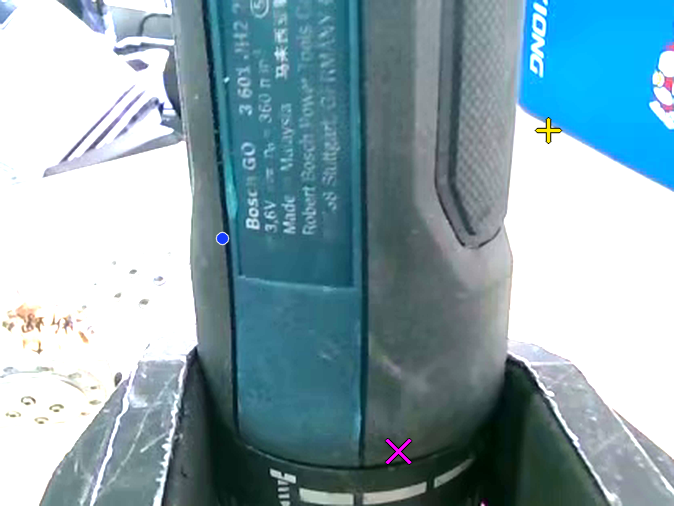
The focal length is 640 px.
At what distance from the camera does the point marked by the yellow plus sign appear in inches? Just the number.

24.4

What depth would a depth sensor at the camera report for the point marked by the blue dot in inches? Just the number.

2.5

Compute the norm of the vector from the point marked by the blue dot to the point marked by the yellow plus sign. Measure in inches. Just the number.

23.9

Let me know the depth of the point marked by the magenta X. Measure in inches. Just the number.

2.7

